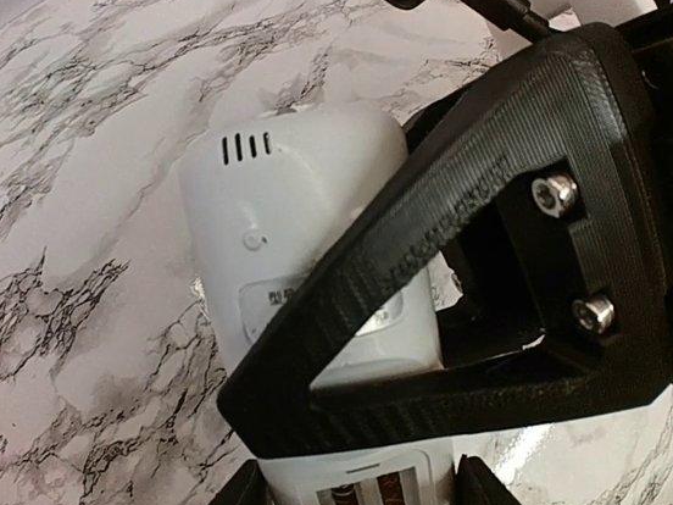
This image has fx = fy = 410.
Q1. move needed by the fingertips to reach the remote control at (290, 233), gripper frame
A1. 1.2 centimetres left, 6.4 centimetres up, 0.1 centimetres back

